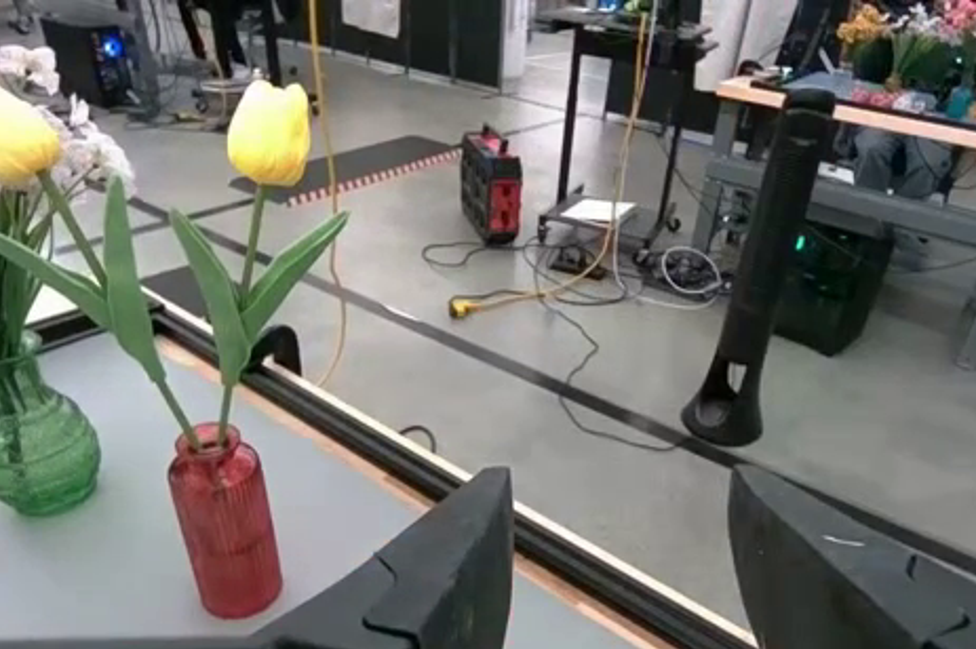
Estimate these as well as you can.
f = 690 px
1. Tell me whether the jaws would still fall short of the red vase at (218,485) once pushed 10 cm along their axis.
yep
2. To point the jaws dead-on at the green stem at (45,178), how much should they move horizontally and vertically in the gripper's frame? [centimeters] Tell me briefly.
Shift 24.8 cm to the left and 3.4 cm up.
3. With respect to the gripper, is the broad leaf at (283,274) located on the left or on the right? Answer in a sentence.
The lateral correction needed for the broad leaf at (283,274) is to the left.
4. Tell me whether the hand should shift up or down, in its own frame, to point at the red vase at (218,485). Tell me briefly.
It's down in the gripper's frame.
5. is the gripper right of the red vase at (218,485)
yep
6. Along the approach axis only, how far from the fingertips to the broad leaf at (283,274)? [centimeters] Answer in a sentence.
Moving straight along its axis, the tool tip reaches the level of the broad leaf at (283,274) after 25.8 cm.
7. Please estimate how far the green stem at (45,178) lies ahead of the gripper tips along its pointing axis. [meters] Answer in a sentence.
Projected onto the approach axis, the distance from the fingertips to the green stem at (45,178) comes to 0.230 m.
